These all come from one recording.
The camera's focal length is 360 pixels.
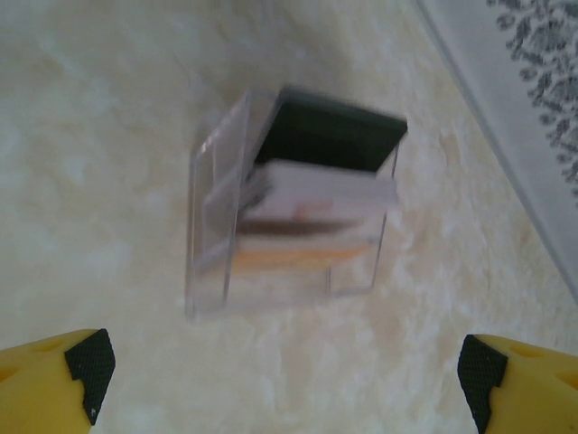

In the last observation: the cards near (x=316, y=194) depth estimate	17 cm.
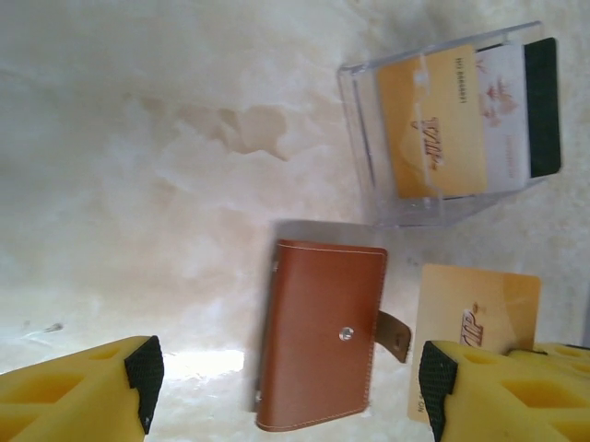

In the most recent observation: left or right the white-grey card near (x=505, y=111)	Right.
